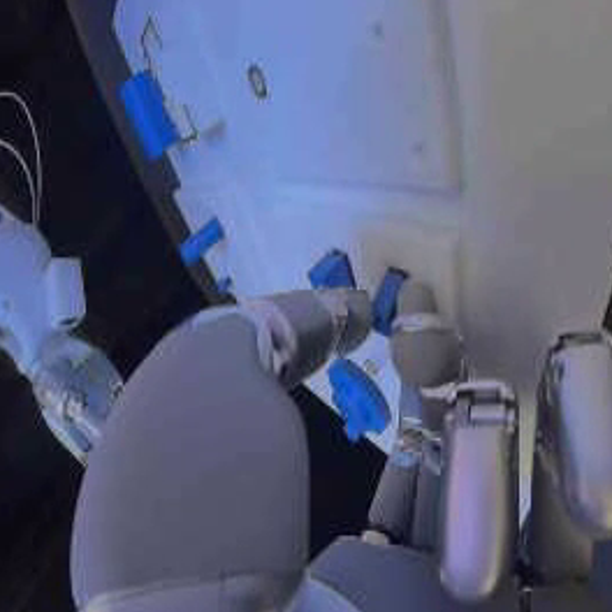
The distance from the camera to the board at [485, 56] is 6.1 centimeters.
The depth of the point at [413, 103] is 8.3 centimeters.
How much farther the point at [309, 172] is than the point at [383, 28] from the camera: 6.3 centimeters.
Along the camera's viewing axis, the point at [453, 219] is 9.4 centimeters out.
The range from the camera to the point at [425, 165] is 9.1 centimeters.
Given the point at [436, 242] and the point at [485, 186], the farther one from the lens is the point at [436, 242].
